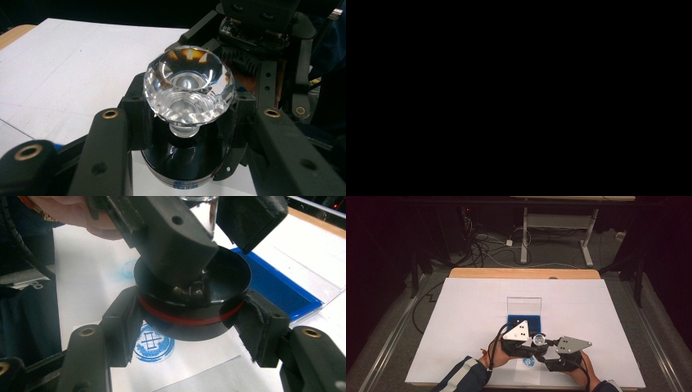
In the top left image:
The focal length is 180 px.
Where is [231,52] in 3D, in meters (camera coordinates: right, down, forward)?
(0.046, -0.036, 0.139)

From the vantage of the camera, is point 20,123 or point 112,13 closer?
point 20,123

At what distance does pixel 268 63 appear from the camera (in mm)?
122

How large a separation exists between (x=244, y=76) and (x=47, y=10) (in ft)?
4.652

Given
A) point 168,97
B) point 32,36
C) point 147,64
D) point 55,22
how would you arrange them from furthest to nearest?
point 55,22, point 32,36, point 147,64, point 168,97

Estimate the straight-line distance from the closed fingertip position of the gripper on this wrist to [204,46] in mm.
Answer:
54

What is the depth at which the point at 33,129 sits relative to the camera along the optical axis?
235 millimetres

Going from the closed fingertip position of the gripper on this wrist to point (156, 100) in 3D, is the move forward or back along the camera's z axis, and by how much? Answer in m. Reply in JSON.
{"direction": "back", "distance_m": 0.034}

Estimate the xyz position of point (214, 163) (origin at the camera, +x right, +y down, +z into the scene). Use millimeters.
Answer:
(21, 33, 89)

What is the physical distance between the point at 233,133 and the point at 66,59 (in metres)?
0.366

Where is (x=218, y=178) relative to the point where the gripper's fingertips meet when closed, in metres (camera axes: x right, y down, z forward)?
(0.023, 0.055, 0.003)

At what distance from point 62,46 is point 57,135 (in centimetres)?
23.1

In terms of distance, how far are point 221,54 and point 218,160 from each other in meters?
0.088

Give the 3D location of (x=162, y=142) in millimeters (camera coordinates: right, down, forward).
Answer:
(-6, 23, 91)

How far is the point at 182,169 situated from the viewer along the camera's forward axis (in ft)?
0.287

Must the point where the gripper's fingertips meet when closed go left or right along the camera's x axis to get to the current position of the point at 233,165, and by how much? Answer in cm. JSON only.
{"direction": "right", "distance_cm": 3.2}

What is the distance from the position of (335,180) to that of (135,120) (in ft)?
0.228

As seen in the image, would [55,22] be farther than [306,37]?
Yes

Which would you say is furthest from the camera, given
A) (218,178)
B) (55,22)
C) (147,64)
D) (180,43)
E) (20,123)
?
(55,22)

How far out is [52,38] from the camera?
39.7 cm

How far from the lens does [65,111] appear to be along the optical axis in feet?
0.839

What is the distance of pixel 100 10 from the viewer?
96.7 cm

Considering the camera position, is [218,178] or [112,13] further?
[112,13]

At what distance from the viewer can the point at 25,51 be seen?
0.363m

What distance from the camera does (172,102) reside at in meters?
0.073

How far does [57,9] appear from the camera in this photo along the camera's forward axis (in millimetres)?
1093
